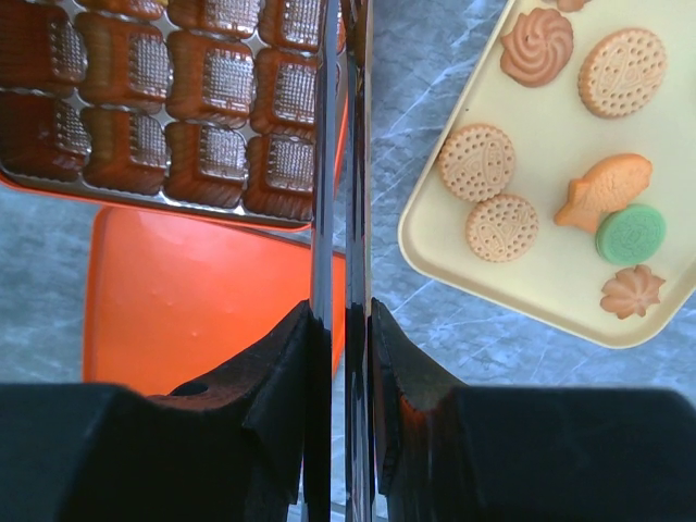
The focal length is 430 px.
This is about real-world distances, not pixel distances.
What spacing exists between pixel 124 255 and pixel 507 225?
0.864 ft

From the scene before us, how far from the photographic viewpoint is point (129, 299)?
1.021 ft

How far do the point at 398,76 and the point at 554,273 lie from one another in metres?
0.177

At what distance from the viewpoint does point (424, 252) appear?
30.0 centimetres

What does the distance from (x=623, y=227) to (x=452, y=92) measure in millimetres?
149

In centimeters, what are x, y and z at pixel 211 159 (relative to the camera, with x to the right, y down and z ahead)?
(-8.7, -6.0, 25.7)

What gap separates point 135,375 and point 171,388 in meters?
0.030

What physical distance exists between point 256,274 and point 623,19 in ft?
0.913

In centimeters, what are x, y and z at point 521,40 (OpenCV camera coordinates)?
(9.4, -12.3, 24.0)

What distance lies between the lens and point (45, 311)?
1.035 ft

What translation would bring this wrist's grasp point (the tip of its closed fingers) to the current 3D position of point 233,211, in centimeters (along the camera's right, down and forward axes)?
(-6.2, -4.4, 8.5)

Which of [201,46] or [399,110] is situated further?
[399,110]

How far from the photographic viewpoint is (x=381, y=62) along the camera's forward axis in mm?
254

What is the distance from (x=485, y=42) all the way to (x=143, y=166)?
22.0 cm

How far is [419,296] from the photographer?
0.318 metres

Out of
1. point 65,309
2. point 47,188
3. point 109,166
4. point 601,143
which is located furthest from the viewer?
point 65,309

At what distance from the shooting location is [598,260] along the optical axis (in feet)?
1.006

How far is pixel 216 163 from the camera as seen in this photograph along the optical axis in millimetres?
258

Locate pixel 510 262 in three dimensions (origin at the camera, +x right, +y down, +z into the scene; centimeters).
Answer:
(11.1, 0.3, 30.5)

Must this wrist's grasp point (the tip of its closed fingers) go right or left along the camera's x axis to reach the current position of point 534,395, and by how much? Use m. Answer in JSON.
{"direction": "right", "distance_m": 0.019}

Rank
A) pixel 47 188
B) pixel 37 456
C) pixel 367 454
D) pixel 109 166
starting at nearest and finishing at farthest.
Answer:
pixel 37 456 < pixel 367 454 < pixel 47 188 < pixel 109 166

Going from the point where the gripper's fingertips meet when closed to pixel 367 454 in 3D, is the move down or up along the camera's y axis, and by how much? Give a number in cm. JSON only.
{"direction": "down", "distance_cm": 3.4}

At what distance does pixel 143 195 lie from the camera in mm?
232

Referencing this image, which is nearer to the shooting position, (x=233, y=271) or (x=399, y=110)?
(x=399, y=110)

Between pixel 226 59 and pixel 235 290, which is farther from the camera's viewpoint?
pixel 235 290

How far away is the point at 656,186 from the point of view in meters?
0.285

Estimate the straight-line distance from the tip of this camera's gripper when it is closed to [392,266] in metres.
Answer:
0.162
